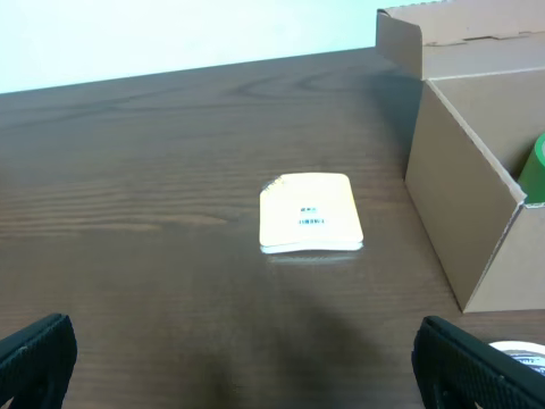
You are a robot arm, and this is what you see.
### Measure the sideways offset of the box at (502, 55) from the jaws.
21.9 cm to the right

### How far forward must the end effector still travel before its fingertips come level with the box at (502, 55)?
26.1 cm

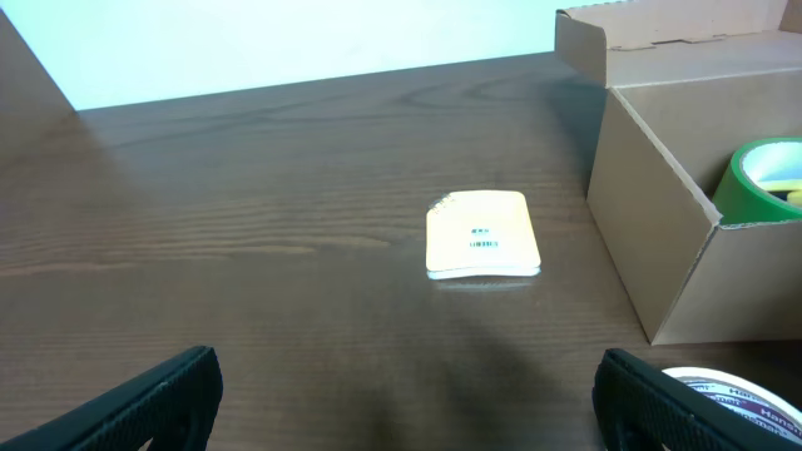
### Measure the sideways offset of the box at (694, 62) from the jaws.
21.7 cm to the right

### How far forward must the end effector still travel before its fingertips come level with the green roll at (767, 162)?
20.3 cm

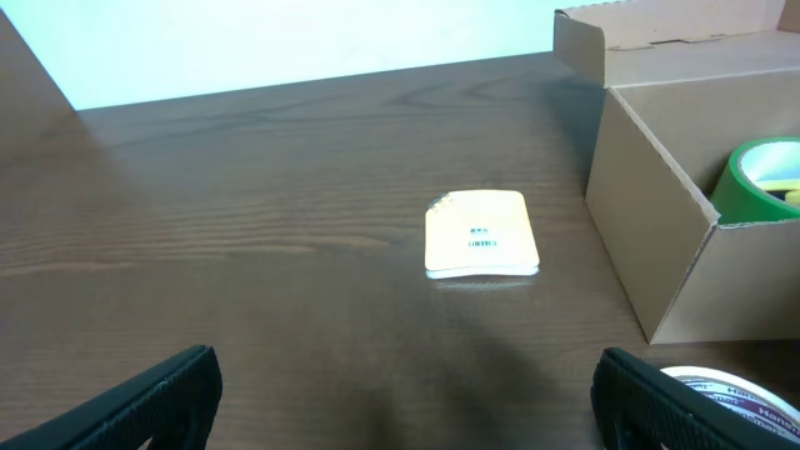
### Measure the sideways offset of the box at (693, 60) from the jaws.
22.0 cm to the right

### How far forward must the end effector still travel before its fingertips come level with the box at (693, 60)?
25.9 cm

